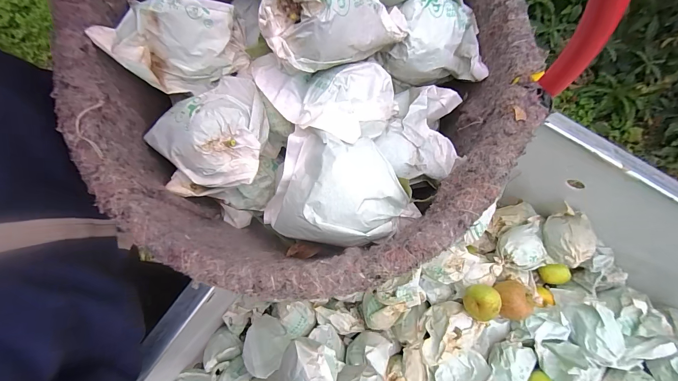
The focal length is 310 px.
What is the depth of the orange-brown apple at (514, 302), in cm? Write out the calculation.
Edge pixels: (514, 279), (514, 320)
Actual size ≈ 8.1 cm
Size in the image = 320 - 279 = 41 px
Depth = focal length × actual size / size in the image = 310 × 8.1 / 41 = 61.2 cm
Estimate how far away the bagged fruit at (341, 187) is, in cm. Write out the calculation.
Edge pixels: (264, 213), (420, 213)
Actual size ≈ 13.6 cm
Size in the image = 420 - 264 = 156 px
Depth = focal length × actual size / size in the image = 310 × 13.6 / 156 = 27.0 cm
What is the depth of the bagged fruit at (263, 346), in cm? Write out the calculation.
Edge pixels: (276, 318), (252, 375)
Actual size ≈ 12.2 cm
Size in the image = √((276 - 252)² + (375 - 318)²) = 62 px
Depth = focal length × actual size / size in the image = 310 × 12.2 / 62 = 61.0 cm
